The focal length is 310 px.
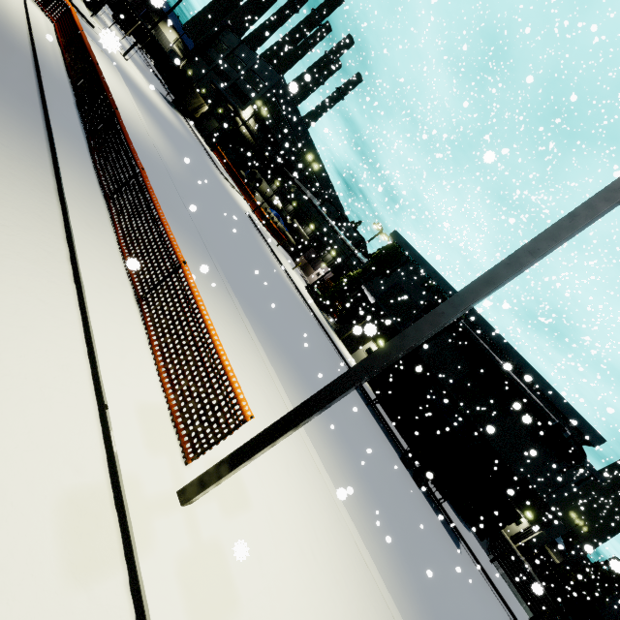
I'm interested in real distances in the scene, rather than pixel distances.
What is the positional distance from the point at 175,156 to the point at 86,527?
2113 cm

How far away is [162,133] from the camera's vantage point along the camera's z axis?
67.4 feet

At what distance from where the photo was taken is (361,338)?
95.6 feet

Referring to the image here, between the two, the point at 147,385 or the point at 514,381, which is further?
the point at 514,381

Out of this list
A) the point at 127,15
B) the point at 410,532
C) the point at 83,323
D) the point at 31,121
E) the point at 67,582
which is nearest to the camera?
the point at 67,582

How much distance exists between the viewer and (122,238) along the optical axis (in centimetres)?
607

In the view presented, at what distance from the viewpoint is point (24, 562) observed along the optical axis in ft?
7.54

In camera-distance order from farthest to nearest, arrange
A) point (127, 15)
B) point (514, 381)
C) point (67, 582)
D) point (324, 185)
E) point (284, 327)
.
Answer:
1. point (324, 185)
2. point (127, 15)
3. point (514, 381)
4. point (284, 327)
5. point (67, 582)

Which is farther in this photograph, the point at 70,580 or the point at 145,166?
the point at 145,166

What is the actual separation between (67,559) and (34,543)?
288 millimetres

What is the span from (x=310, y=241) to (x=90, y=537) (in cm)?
4516

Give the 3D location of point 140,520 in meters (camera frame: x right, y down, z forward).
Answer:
(-1.66, 2.07, 3.04)

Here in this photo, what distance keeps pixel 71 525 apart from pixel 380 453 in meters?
14.3

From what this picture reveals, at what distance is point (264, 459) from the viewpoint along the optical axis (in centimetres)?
560

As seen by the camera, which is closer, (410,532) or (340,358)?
(410,532)

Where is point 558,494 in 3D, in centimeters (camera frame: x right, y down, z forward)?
(3399, 2524, 4241)

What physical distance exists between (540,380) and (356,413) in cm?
1525

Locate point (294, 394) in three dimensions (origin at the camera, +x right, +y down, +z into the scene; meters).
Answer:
(-0.51, 2.72, 9.93)

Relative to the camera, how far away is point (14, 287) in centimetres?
369

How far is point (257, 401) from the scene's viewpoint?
6.80 m

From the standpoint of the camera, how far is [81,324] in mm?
4203

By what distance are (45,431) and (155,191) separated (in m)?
9.29

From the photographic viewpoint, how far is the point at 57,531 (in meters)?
2.58
